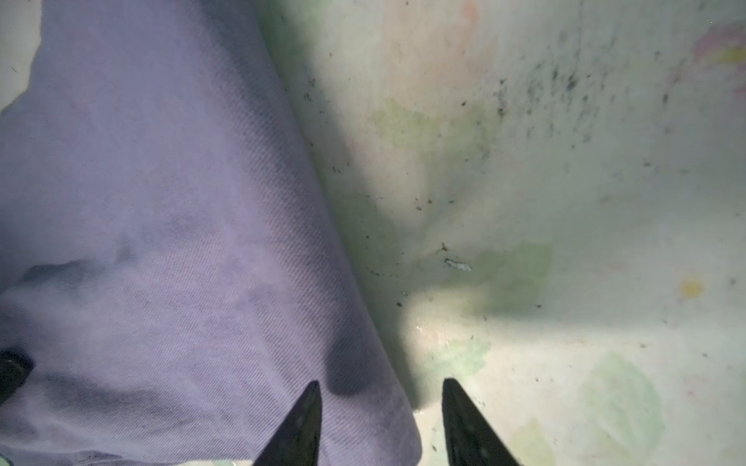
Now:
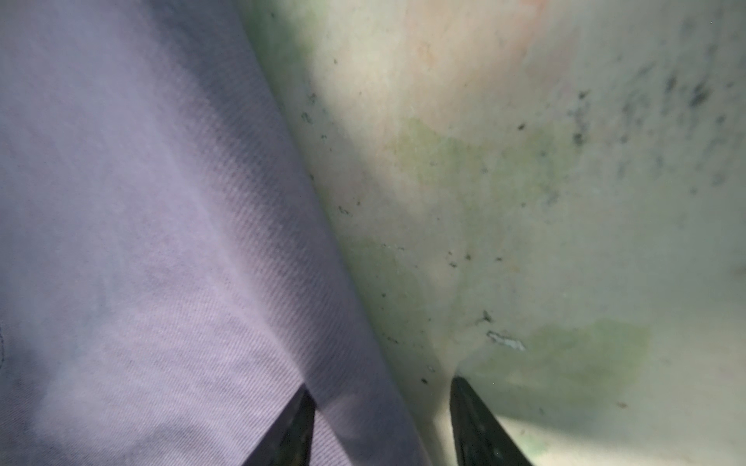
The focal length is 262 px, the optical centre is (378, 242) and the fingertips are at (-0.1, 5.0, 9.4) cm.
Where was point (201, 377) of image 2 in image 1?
[208, 316]
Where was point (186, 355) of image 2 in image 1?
[197, 295]
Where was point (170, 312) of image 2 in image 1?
[187, 255]
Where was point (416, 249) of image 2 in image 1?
[392, 197]
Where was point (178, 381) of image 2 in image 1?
[188, 321]
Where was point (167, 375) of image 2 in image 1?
[178, 315]
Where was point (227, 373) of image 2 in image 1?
[230, 312]
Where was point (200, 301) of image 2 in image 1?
[215, 243]
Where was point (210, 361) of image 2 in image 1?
[217, 301]
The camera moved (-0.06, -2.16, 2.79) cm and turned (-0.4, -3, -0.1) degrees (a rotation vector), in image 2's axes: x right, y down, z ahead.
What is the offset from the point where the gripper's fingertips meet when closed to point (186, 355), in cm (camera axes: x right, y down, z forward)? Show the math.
In image 1: (197, 295)
Lens distortion: small
Corrected for the turn = (197, 295) rotated by (0.4, 3, 0.1) degrees = (217, 291)
Parallax in y = 291 - 355 = -64 px
Pixels from centre = 291 - 242 = 49 px
Depth = (focal length · move down - pixels from centre · move ahead) / parallax = (262 · (-2.16) - 49 · 2.79) / (-64) = (-565.92 - 136.71) / (-64) = -702.63 / (-64) = 11.0 cm
Right of the camera ≈ -8.1 cm
Down from the camera ≈ 4.4 cm
From the fingertips = (right, down, depth) - fingertips = (-8.1, 4.4, 11.0) - (-0.1, 5.0, 9.4) = (-8.0, -0.6, 1.6) cm
Is that point where the fingertips would close? no
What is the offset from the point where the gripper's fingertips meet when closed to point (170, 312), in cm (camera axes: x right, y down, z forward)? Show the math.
In image 1: (187, 255)
Lens distortion: small
Corrected for the turn = (187, 255) rotated by (0.4, 3, 0.1) degrees = (207, 252)
Parallax in y = 252 - 312 = -60 px
Pixels from centre = 252 - 242 = 10 px
Depth = (focal length · move down - pixels from centre · move ahead) / parallax = (262 · (-2.16) - 10 · 2.79) / (-60) = (-565.92 - 27.9) / (-60) = -593.82 / (-60) = 9.9 cm
Right of the camera ≈ -7.9 cm
Down from the camera ≈ 2.5 cm
From the fingertips = (right, down, depth) - fingertips = (-7.9, 2.5, 9.9) - (-0.1, 5.0, 9.4) = (-7.8, -2.5, 0.5) cm
Is that point where the fingertips would close? no
